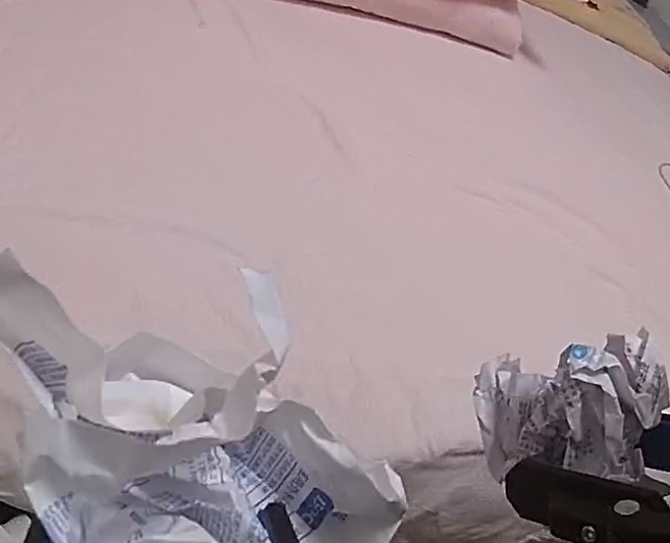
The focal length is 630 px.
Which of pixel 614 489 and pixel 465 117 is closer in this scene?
pixel 614 489

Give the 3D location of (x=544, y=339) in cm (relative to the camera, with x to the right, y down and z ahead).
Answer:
(25.5, 7.2, 72.8)

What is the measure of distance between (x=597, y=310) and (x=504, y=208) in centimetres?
18.8

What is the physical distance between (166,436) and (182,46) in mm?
901

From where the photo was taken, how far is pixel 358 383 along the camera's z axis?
1.978ft

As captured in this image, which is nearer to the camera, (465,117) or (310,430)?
(310,430)

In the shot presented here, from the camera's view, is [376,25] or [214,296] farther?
[376,25]

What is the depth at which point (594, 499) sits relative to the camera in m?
0.15

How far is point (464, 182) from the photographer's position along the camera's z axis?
87.6 centimetres

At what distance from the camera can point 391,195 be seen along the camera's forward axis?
80.2cm

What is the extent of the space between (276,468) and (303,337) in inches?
19.45

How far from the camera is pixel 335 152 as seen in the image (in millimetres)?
827

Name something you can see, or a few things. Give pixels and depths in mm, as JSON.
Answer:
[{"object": "paper wad", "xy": [170, 529], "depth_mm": 100}]

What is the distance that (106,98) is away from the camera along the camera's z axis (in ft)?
2.54

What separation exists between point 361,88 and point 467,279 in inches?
14.79

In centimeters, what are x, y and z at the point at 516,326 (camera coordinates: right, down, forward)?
(21.7, 5.7, 72.4)

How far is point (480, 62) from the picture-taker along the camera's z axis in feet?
3.85

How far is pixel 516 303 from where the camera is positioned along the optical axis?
750 mm
